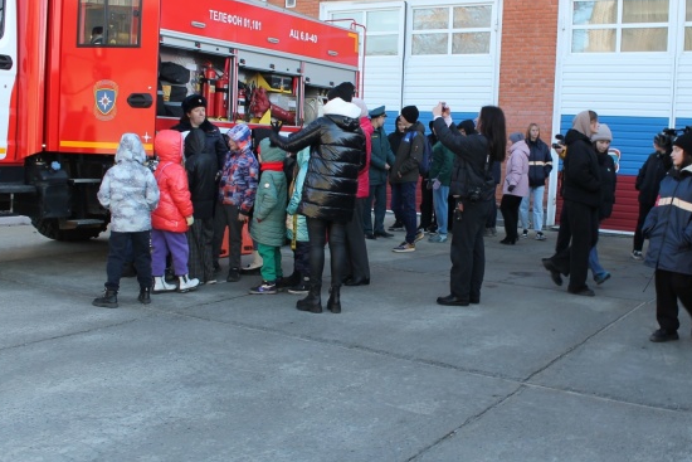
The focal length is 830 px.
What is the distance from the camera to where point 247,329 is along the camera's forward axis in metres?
6.58

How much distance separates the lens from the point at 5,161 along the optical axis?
8384 millimetres

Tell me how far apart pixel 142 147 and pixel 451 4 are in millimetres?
8848

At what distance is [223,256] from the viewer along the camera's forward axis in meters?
9.29

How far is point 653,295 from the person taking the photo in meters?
8.11

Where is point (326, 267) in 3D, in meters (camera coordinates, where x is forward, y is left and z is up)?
(9.56, 0.22, -0.42)

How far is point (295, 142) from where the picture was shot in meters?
7.03

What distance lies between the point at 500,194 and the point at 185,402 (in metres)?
10.0

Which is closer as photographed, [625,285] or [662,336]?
[662,336]

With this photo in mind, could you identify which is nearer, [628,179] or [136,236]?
[136,236]

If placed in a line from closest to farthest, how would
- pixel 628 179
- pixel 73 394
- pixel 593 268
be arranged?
pixel 73 394 < pixel 593 268 < pixel 628 179

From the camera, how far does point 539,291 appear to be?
27.2 feet

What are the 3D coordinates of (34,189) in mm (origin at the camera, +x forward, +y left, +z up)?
(8546, 3123, 421)

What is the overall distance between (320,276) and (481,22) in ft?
28.5

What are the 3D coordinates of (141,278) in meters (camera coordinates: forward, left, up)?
(7.40, 1.79, -0.42)

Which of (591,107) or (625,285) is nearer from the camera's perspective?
(625,285)

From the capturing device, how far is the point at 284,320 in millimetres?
6869

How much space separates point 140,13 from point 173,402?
4.65 metres

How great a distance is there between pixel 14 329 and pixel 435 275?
14.6ft

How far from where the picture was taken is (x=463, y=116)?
48.1ft

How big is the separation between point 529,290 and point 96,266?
4.76m

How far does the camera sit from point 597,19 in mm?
13309

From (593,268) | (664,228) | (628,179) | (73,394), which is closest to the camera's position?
(73,394)
